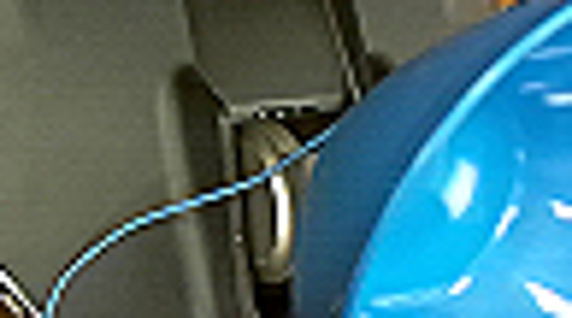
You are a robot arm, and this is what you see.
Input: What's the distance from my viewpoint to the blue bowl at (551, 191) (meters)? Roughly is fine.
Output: 0.19m
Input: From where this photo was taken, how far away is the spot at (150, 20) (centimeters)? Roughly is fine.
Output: 43cm
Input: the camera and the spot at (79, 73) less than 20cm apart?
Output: no
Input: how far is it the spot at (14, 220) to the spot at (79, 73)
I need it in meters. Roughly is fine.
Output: 0.12m
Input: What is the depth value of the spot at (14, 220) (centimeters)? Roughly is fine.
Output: 36cm
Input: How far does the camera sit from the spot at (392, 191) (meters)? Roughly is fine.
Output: 0.12m
